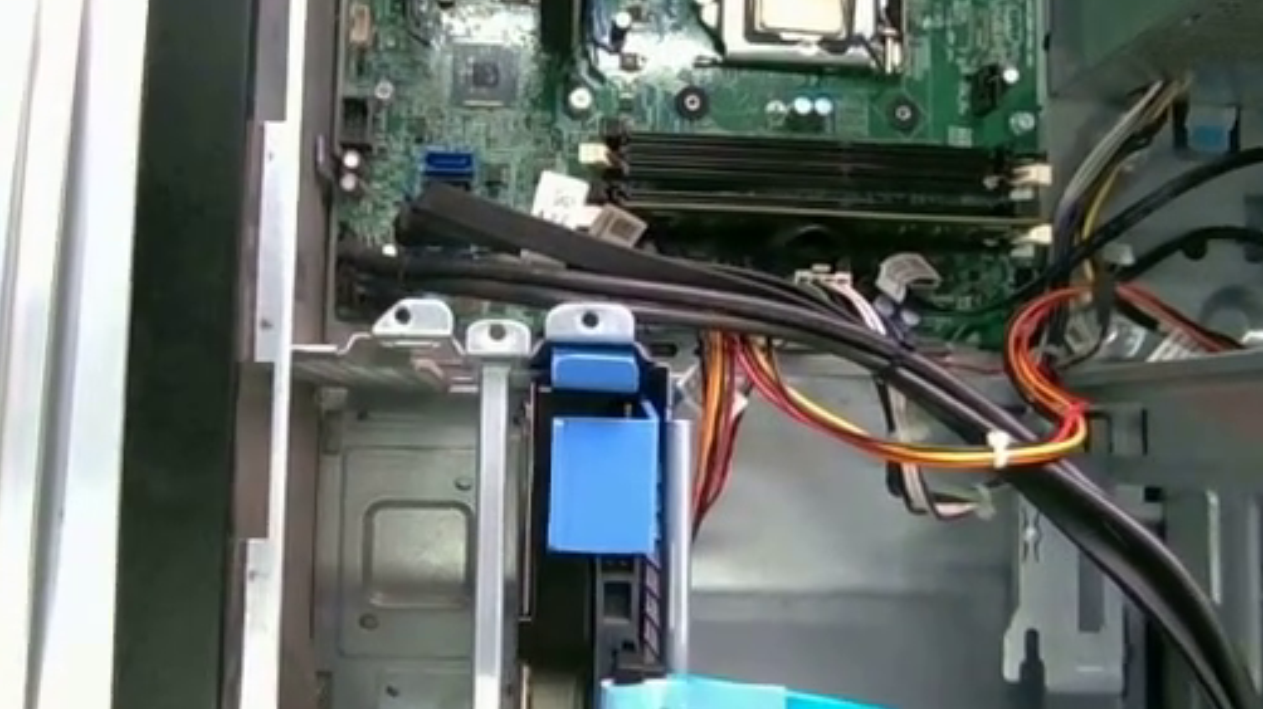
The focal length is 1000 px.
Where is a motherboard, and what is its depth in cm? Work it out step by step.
Position in the image: (705, 8)
Opposite edges: (343, 30), (1040, 30)
Size in pixels = 1040 - 343 = 697 px
Real size ≈ 24.7 cm
Distance from the camera = focal length · real size / size in pixels = 1000 · 24.7 / 697 = 35.4 cm
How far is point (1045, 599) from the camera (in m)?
0.297
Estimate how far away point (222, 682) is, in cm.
17.0
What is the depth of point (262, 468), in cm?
17.7
